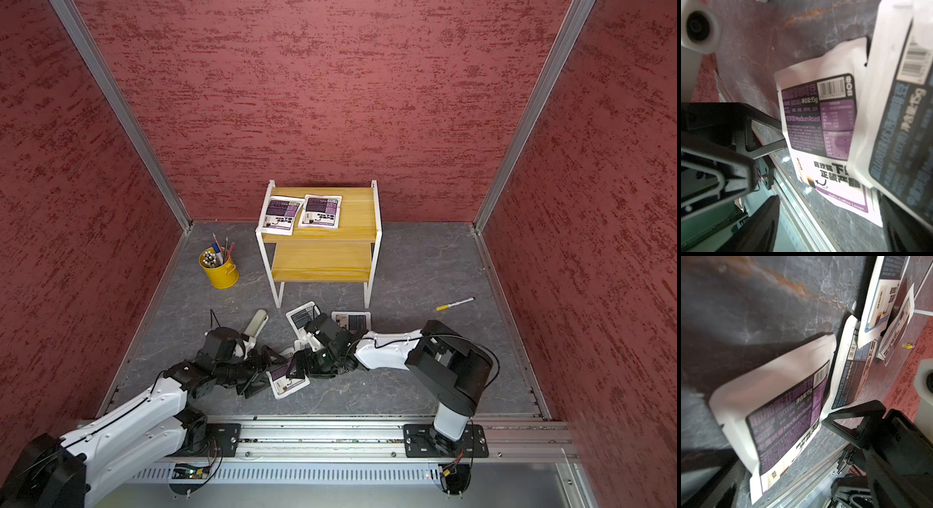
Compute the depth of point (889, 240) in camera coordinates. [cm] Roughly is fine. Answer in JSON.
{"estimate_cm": 8}
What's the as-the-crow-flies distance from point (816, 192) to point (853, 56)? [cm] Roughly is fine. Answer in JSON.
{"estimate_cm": 14}
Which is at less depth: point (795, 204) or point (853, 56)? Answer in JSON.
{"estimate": "point (853, 56)"}
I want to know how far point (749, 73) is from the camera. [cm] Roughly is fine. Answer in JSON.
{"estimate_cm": 24}
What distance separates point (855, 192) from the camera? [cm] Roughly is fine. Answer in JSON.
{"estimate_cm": 10}
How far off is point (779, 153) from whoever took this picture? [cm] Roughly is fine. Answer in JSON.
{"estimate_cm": 22}
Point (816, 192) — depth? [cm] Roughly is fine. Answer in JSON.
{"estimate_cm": 16}
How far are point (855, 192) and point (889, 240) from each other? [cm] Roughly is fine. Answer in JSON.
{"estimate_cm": 3}
